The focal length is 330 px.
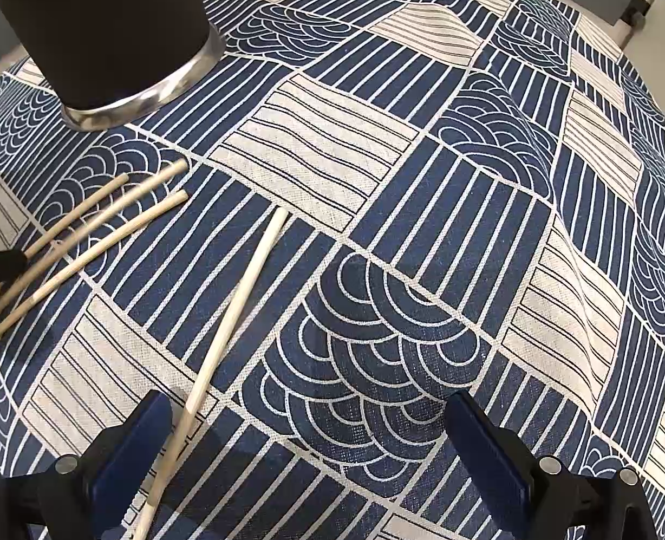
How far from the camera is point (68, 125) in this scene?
147mm

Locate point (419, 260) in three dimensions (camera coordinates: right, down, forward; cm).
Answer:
(3.4, -0.4, 13.0)

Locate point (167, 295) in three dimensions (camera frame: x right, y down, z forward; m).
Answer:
(-0.064, 0.009, 0.118)

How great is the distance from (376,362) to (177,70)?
0.181 metres

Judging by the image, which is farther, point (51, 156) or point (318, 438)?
point (51, 156)

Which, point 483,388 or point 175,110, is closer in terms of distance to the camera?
point 483,388

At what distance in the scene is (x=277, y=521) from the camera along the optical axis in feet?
0.307

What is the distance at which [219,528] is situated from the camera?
0.090 meters

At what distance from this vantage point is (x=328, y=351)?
116mm

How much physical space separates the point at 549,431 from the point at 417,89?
0.183 metres

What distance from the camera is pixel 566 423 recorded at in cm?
11.1

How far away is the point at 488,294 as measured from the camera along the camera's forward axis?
12.7 centimetres

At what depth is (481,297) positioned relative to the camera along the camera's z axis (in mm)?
126

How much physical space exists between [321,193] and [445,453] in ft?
0.374

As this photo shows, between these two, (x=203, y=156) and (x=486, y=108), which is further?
(x=486, y=108)

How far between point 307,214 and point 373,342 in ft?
0.184

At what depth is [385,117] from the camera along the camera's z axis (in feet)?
0.505

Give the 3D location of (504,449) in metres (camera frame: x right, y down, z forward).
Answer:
(0.048, 0.047, 0.072)

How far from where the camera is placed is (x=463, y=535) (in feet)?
0.308

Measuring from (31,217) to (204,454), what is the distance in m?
0.157

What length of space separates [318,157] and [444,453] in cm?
13.1
